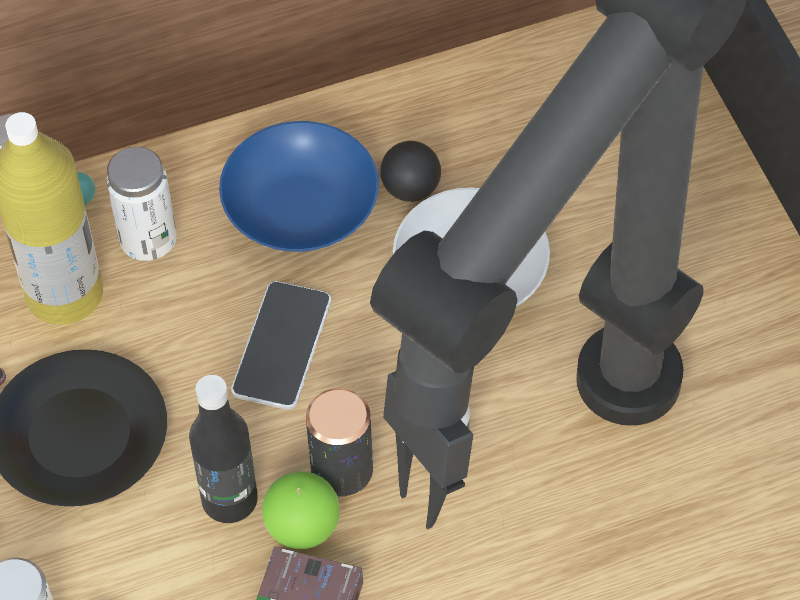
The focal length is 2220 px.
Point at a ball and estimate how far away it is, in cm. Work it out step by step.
Position in the image: (410, 171)
Edge pixels: (380, 171), (440, 171)
Size in pixels = 440 − 380 = 60 px
Real size ≈ 6.8 cm
Depth = focal length × real size / size in pixels = 2220 × 6.8 / 60 = 251.6 cm
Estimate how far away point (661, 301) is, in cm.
221.9
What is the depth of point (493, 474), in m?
2.361
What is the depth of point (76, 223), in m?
2.341
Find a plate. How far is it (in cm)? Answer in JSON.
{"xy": [79, 427], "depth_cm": 239.4}
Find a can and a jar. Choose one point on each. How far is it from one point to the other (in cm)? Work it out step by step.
Can: at (340, 440), depth ≈ 224.8 cm
Jar: at (141, 203), depth ≈ 241.2 cm
Gap across the image ≈ 33.1 cm
Depth gap = 241.2 − 224.8 = 16.4 cm
Straight-line distance = √(gap across the image² + depth gap²) = √(33.1² + 16.4²) = 36.9 cm
